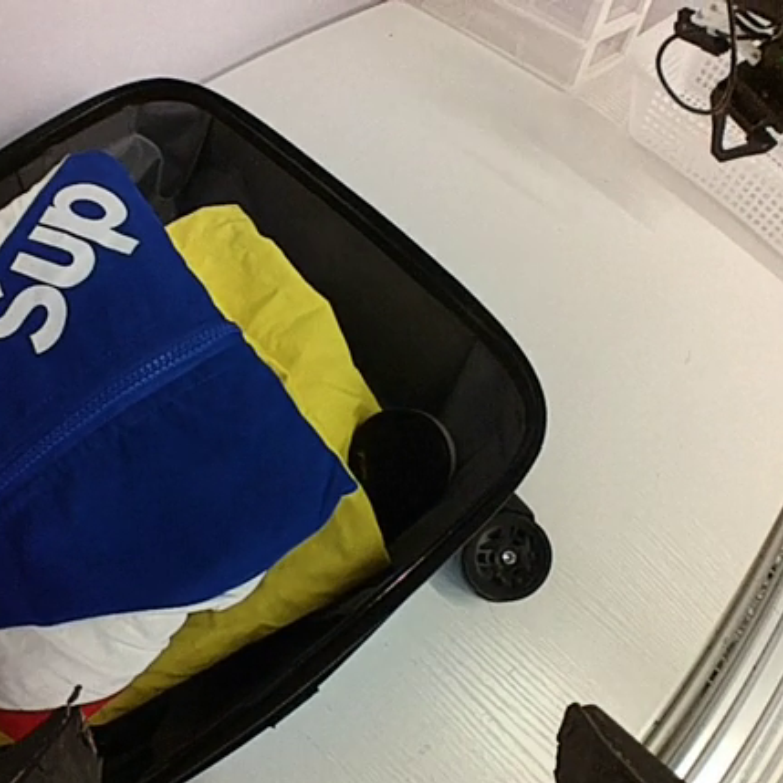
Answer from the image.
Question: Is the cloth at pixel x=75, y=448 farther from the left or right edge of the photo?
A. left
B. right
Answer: B

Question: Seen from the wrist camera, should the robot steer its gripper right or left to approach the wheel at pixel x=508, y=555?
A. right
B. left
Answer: A

